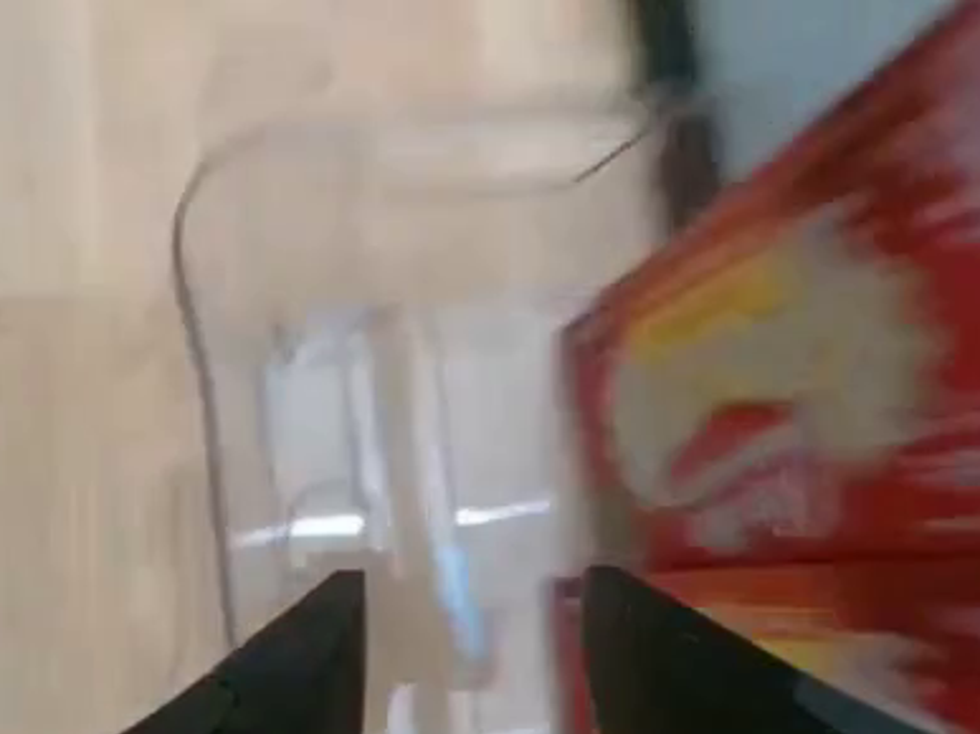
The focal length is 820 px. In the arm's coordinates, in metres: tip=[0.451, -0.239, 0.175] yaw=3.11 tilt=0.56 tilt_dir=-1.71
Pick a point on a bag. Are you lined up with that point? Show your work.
Bag: pixel (847, 434)
Where the gripper would land: (386, 613)
Gap right in the image ≈ 0.093 m
Gap up in the image ≈ 0.038 m
Image right, in the arm's axes = (cos(yaw), sin(yaw)) = (cos(3.11), sin(3.11)) = (-1.000, 0.032)
Image up, in the arm's axes = (-sin(yaw), cos(yaw)) = (-0.032, -1.000)
Move = gap right × image right + gap up × image up = 0.093 × (-1.000, 0.032) + 0.038 × (-0.032, -1.000) = (-0.094, -0.035) m
Target = tip + move = (0.451, -0.239) + (-0.094, -0.035) = (0.357, -0.274) m
Distance to move = √((-0.094)² + (-0.035)²) = 0.100 m
Lined up (within 0.02 m)? 0.100 ≥ 0.02, so no
